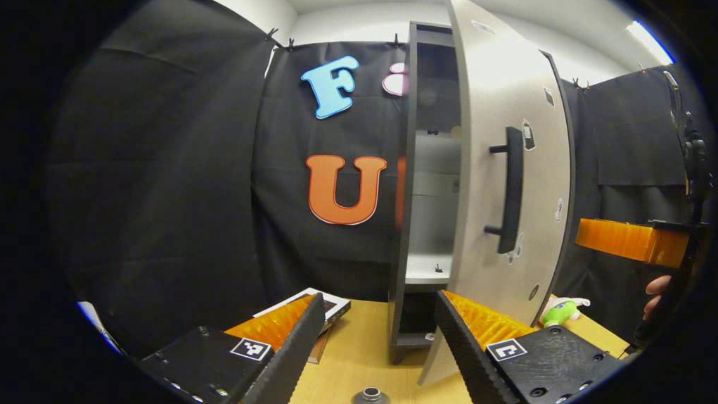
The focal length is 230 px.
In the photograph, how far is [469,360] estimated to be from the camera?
0.069 metres

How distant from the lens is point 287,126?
874 millimetres

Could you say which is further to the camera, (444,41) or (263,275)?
(263,275)

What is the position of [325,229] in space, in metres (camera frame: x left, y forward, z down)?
(0.129, 0.858, 0.118)

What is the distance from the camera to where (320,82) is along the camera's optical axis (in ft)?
2.846

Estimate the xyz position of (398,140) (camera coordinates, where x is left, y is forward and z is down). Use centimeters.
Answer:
(-15.0, 83.5, -27.3)

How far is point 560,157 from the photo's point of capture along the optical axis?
280 millimetres

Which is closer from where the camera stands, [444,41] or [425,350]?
[444,41]

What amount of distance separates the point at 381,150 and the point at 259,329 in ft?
2.686

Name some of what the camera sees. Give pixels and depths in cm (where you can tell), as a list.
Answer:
- cabinet (404, 174): 36.3 cm
- wooden table (361, 350): 49.7 cm
- black handle (512, 188)
- flat box (335, 305): 59.3 cm

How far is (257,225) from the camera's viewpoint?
0.873 m

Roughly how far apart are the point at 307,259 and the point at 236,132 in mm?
629

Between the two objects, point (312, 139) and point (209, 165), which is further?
point (312, 139)

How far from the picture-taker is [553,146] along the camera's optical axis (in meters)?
0.262

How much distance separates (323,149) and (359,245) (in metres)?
0.447

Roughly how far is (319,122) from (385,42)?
1.891 feet

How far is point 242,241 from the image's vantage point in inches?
31.05

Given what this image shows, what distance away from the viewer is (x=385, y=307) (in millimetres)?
756
